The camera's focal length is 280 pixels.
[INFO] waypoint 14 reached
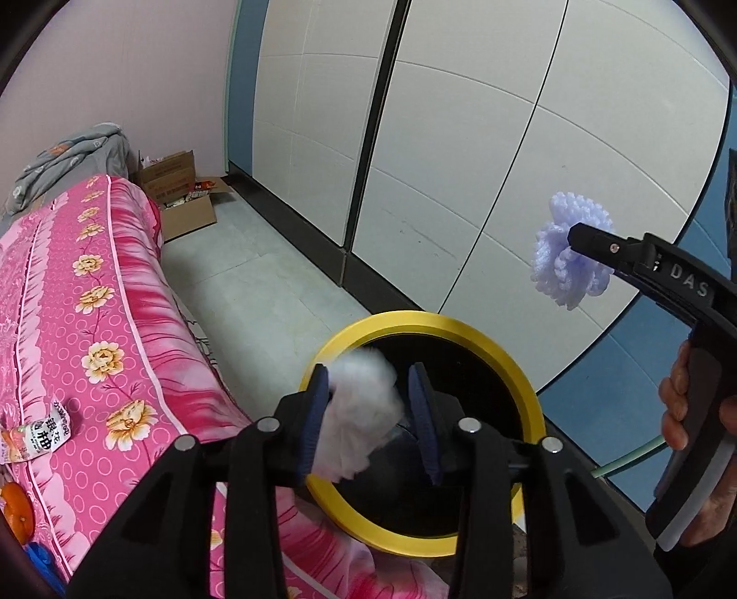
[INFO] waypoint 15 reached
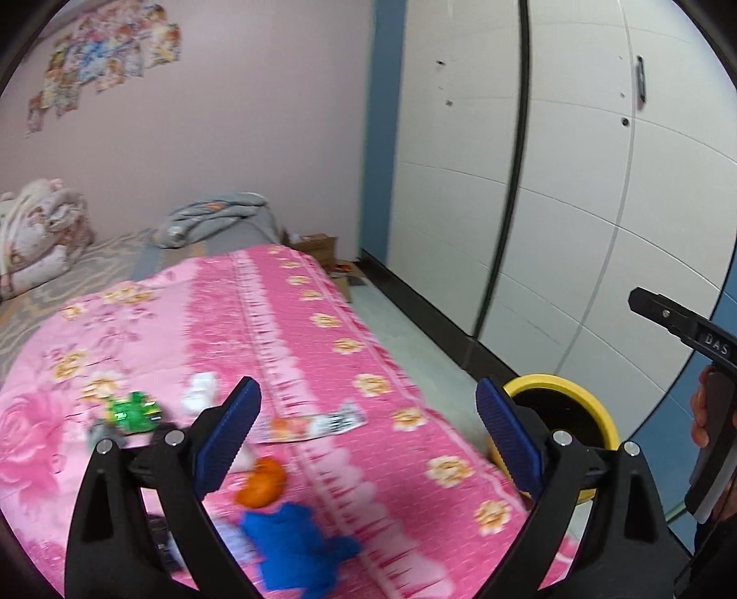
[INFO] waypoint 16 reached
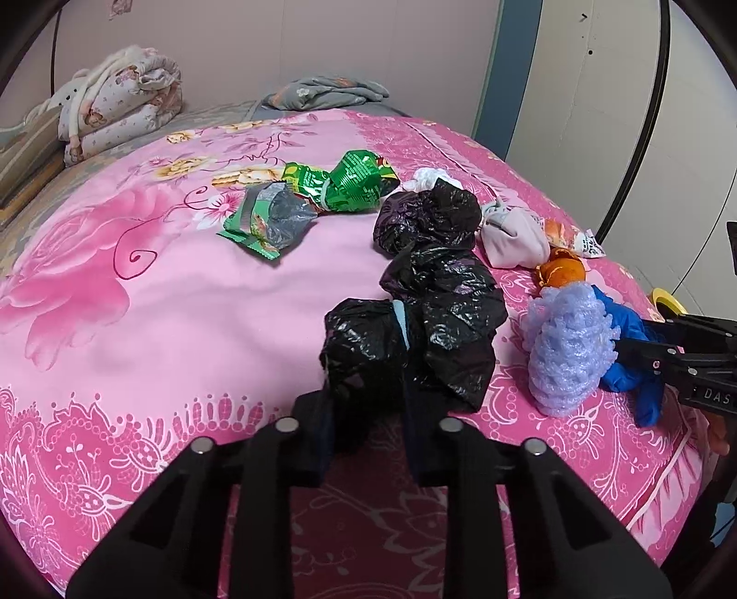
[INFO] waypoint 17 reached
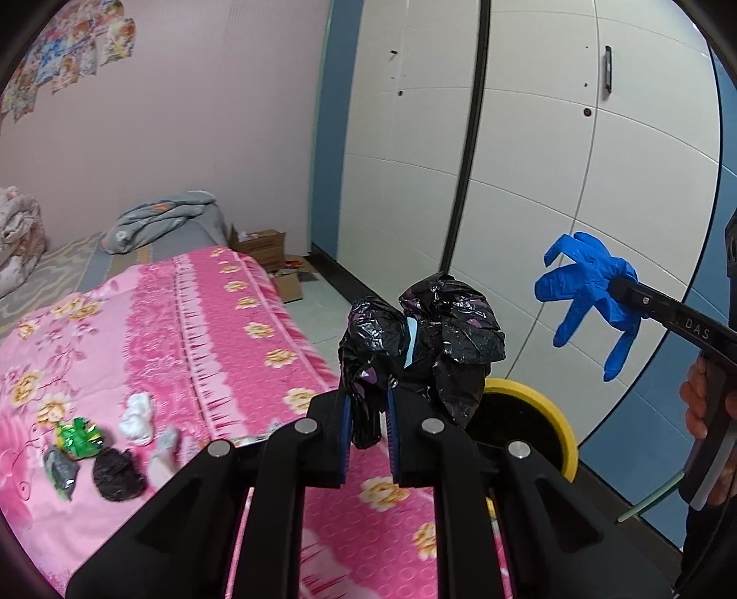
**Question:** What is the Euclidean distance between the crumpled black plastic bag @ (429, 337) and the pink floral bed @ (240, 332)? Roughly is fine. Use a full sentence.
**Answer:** The Euclidean distance from the crumpled black plastic bag @ (429, 337) to the pink floral bed @ (240, 332) measures 42 cm.

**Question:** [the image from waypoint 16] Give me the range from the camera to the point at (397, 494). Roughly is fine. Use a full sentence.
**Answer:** The camera is separated from the point at (397, 494) by 9 cm.

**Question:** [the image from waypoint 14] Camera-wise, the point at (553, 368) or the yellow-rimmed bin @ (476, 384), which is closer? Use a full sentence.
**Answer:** Of the yellow-rimmed bin @ (476, 384) and the point at (553, 368), the one nearer the lens is the yellow-rimmed bin @ (476, 384).

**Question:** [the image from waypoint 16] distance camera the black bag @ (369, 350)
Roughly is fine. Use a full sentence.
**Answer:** The black bag @ (369, 350) appears at a camera distance of 10 cm.

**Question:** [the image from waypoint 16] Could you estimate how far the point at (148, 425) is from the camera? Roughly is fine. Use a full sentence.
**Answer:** The distance from the camera to the point at (148, 425) comes out to 9 cm.

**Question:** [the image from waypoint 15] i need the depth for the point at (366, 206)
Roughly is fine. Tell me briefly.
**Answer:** The camera depth at the point at (366, 206) is 175 cm.

